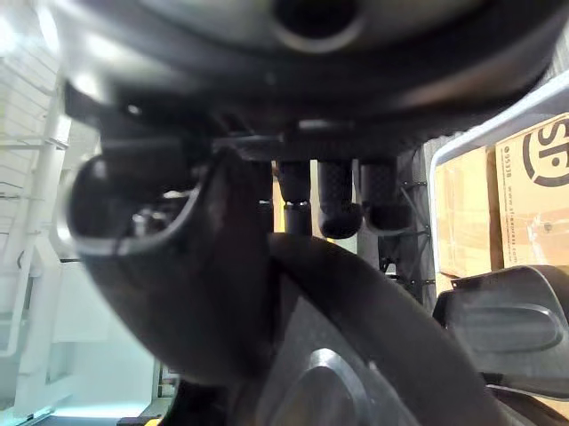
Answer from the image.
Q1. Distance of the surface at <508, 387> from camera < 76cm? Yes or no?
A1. yes

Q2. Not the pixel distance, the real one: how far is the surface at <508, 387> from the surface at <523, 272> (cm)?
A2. Roughly 15.1cm in a straight line.

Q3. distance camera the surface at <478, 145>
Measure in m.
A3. Around 0.437m.

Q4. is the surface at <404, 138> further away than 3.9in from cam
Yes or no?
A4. no

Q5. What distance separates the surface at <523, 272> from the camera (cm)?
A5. Close to 32.1cm.

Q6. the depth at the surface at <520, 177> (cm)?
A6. About 36.4cm.

